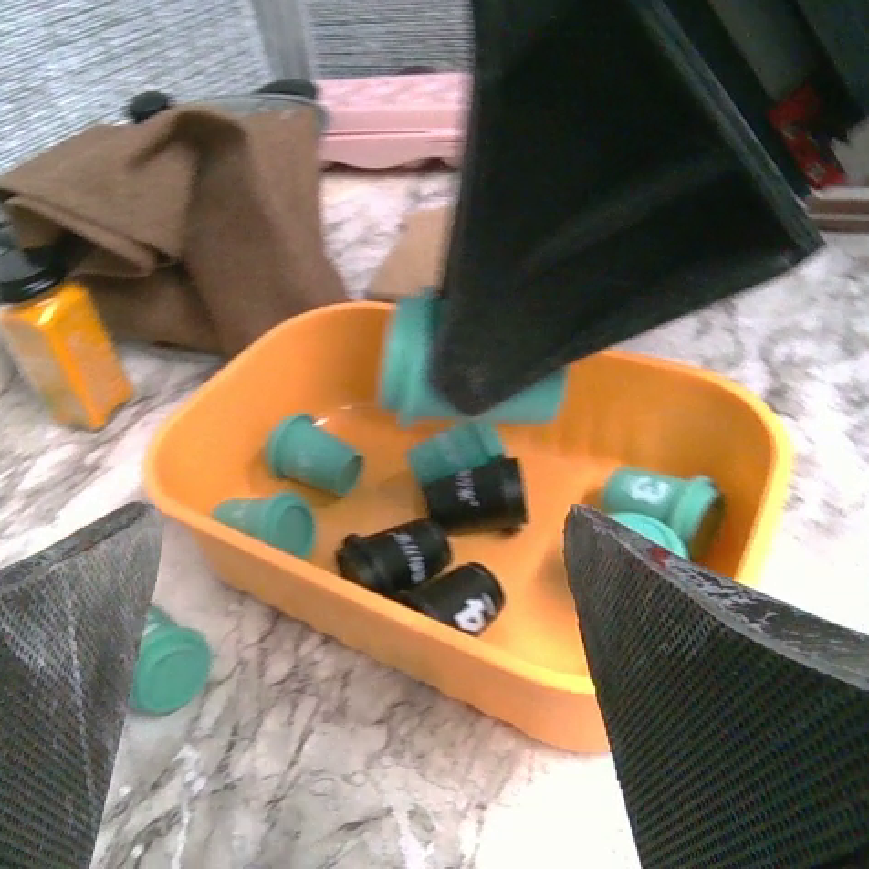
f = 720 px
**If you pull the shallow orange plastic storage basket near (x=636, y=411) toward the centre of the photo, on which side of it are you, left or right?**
left

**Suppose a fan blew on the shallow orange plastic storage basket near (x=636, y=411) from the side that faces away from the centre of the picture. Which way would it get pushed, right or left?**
left

